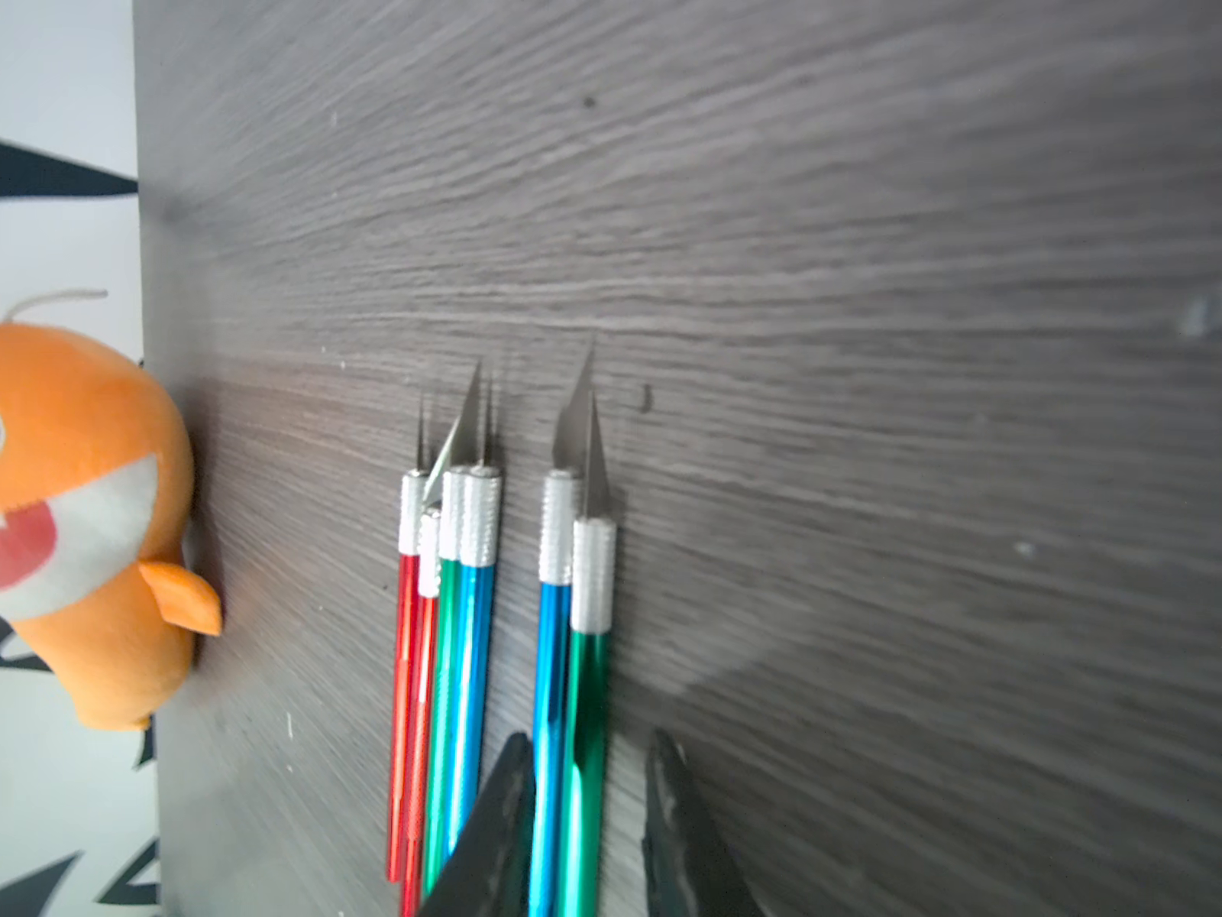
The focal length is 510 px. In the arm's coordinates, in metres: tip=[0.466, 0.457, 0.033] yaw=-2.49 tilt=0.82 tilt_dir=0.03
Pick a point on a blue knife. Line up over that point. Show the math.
Blue knife: at (551, 715)
Going straight down, the gripper lands at: (607, 751)
Offset right in the image: about -0.012 m
Offset up in the image: about 0.004 m
Image right, in the arm's axes = (cos(yaw), sin(yaw)) = (cos(-2.49), sin(-2.49)) = (-0.795, -0.606)
Image up, in the arm's axes = (-sin(yaw), cos(yaw)) = (0.606, -0.795)
Move = offset right * image right + offset up * image up = -0.012 * (-0.795, -0.606) + 0.004 * (0.606, -0.795) = (0.012, 0.004) m
Target = tip + move = (0.466, 0.457) + (0.012, 0.004) = (0.478, 0.461) m
Length of the move = sqrt(0.012^2 + 0.004^2) = 0.013 m
Already lined up (within 0.02 m)? 0.013 < 0.02, so yes
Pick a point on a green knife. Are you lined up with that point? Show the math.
Green knife: at (589, 682)
Going straight down, the gripper lands at: (607, 751)
Offset right in the image: about -0.005 m
Offset up in the image: about 0.011 m
Image right, in the arm's axes = (cos(yaw), sin(yaw)) = (cos(-2.49), sin(-2.49)) = (-0.795, -0.606)
Image up, in the arm's axes = (-sin(yaw), cos(yaw)) = (0.606, -0.795)
Move = offset right * image right + offset up * image up = -0.005 * (-0.795, -0.606) + 0.011 * (0.606, -0.795) = (0.011, -0.006) m
Target = tip + move = (0.466, 0.457) + (0.011, -0.006) = (0.477, 0.451) m
Length of the move = sqrt(0.011^2 + (-0.006)^2) = 0.013 m
Lined up (within 0.02 m)? 0.013 < 0.02, so yes
